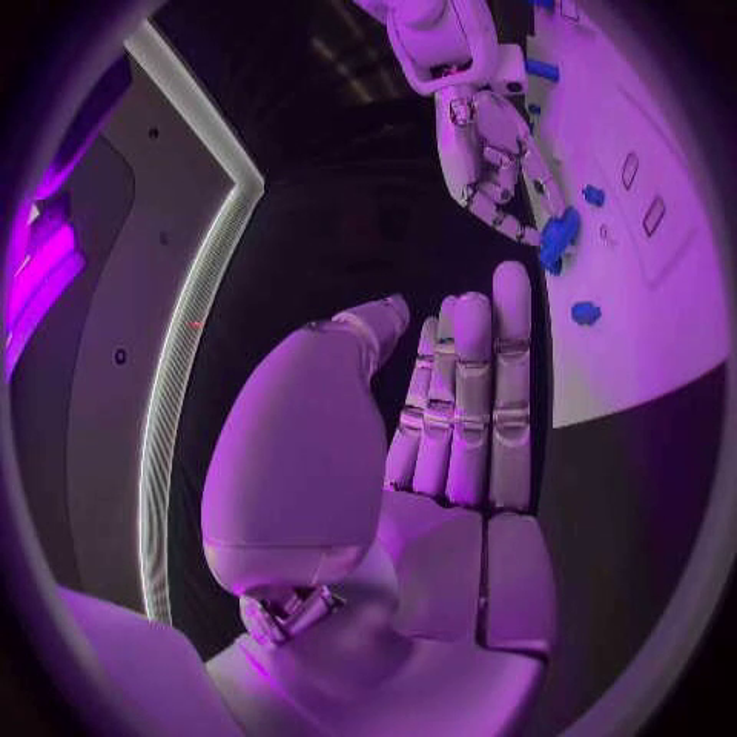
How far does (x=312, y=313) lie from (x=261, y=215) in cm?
78.6

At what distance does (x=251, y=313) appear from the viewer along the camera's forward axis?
82.4 centimetres

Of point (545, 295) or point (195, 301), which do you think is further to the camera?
point (195, 301)

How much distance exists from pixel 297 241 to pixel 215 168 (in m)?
0.720

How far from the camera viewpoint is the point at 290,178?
3.300 ft

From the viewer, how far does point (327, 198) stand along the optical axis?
0.820m

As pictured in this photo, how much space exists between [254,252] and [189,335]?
51.3cm

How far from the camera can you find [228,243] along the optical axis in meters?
1.005

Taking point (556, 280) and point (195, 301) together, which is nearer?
point (556, 280)

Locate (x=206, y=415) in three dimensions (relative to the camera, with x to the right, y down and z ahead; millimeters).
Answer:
(-789, 174, 819)

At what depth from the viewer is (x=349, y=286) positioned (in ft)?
2.231

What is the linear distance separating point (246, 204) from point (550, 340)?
60.64 inches

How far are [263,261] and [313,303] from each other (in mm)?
426

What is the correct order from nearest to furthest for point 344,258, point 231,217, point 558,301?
point 558,301
point 344,258
point 231,217

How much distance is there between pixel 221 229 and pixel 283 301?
715mm

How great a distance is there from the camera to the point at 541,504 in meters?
0.198

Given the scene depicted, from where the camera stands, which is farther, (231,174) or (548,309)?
(231,174)

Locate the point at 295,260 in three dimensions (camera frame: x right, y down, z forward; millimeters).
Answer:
(-314, -360, 794)

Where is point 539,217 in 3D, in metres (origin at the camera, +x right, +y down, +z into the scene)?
(0.240, -0.175, 0.216)

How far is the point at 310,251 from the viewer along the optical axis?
772 millimetres

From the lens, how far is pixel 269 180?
1.108 m

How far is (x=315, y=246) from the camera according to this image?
2.527 ft

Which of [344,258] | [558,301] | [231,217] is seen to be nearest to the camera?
[558,301]
